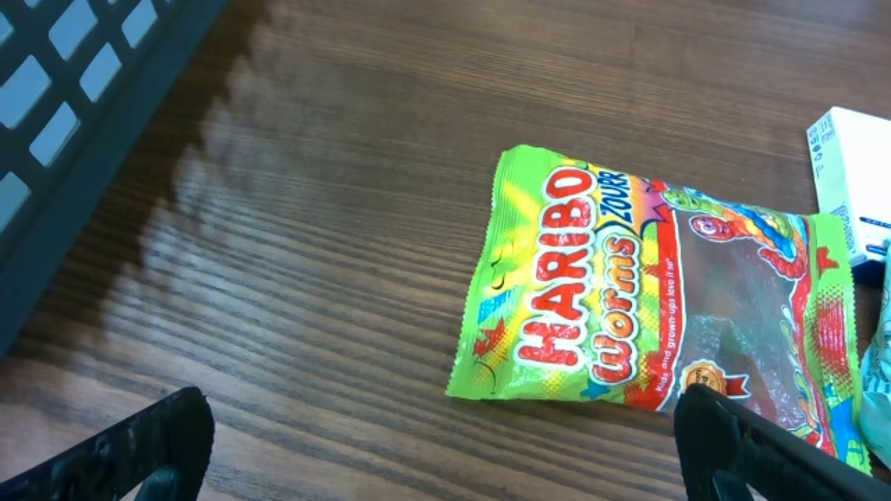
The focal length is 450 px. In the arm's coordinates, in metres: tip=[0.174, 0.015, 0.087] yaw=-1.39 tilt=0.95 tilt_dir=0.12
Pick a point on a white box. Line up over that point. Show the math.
White box: at (849, 137)
Going straight down, the gripper lands at: (423, 449)
Error right in the picture ≈ 0.240 m
Error up in the picture ≈ 0.165 m
Picture right, in the arm's axes = (cos(yaw), sin(yaw)) = (cos(-1.39), sin(-1.39)) = (0.180, -0.984)
Picture up, in the arm's axes = (-sin(yaw), cos(yaw)) = (0.984, 0.180)
Move = error right * picture right + error up * picture up = 0.240 * (0.180, -0.984) + 0.165 * (0.984, 0.180) = (0.206, -0.206) m
Target = tip + move = (0.174, 0.015) + (0.206, -0.206) = (0.380, -0.191) m
Length of the move = sqrt(0.206^2 + (-0.206)^2) = 0.291 m
Lined up before the move (within 0.02 m)? 0.291 >= 0.02, so no
